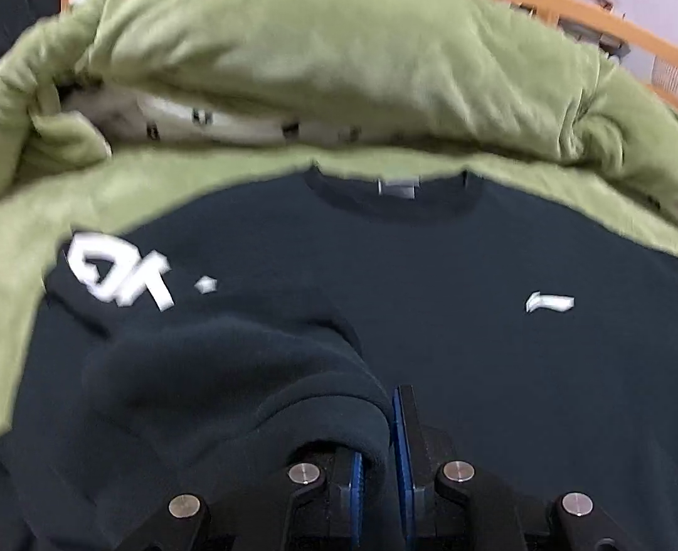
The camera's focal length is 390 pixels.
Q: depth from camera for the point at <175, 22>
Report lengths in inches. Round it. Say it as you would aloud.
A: thirteen inches
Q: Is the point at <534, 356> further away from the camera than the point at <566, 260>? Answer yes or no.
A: no
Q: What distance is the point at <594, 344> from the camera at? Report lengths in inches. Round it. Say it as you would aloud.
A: nine inches
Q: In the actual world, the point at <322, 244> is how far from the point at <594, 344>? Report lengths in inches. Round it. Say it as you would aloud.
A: nine inches
